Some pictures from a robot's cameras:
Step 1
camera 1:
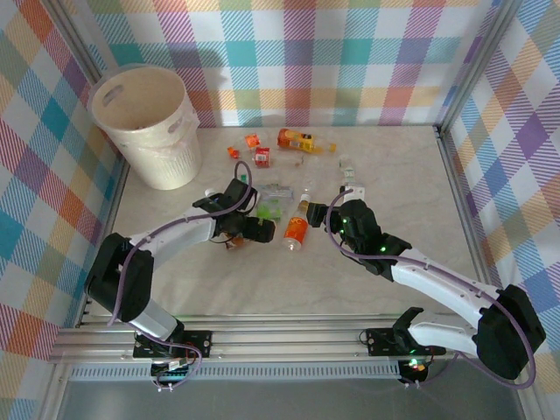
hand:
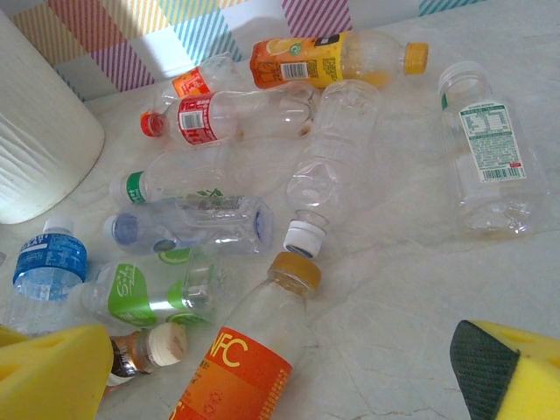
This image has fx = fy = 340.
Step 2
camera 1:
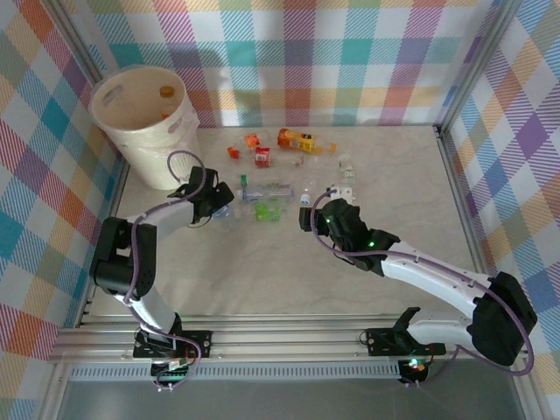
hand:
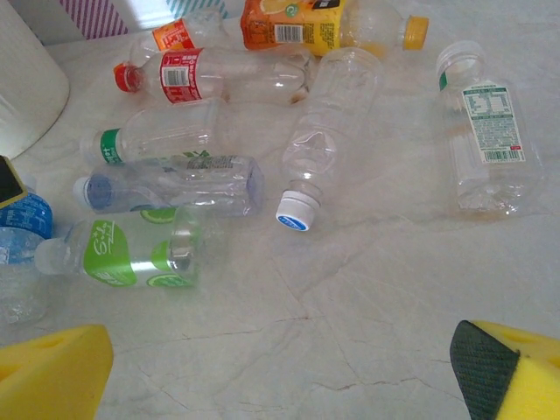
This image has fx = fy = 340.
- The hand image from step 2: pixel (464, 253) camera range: 0.258 meters.
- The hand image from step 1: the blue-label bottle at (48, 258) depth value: 0.343 meters.
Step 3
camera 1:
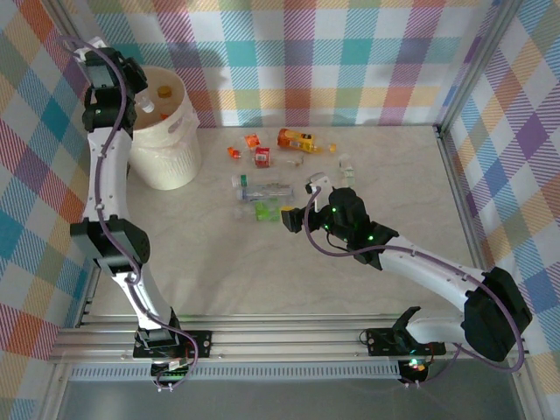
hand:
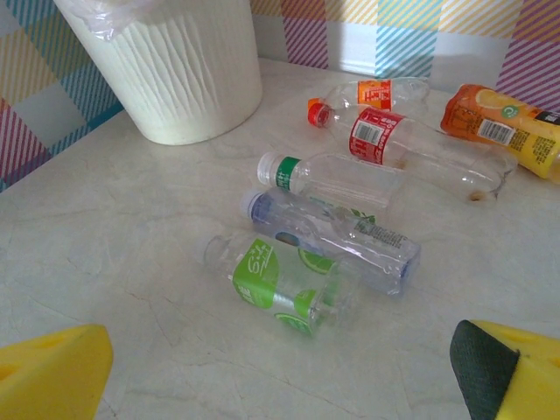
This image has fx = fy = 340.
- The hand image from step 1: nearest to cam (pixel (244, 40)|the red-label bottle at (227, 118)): The red-label bottle at (227, 118).
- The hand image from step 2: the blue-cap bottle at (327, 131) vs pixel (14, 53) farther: Pixel (14, 53).
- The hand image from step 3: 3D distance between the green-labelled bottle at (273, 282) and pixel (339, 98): 0.281 meters.
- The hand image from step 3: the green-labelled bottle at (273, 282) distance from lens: 0.274 meters.
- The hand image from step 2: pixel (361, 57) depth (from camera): 0.300 meters.
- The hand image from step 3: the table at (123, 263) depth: 0.389 meters.
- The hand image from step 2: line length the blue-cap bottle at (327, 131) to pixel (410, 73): 0.158 meters.
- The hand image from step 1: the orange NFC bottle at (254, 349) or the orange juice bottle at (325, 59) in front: The orange NFC bottle.
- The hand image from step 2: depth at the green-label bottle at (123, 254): 0.257 meters.
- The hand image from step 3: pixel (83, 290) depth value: 0.374 meters.
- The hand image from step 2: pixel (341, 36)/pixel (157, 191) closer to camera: Pixel (157, 191).
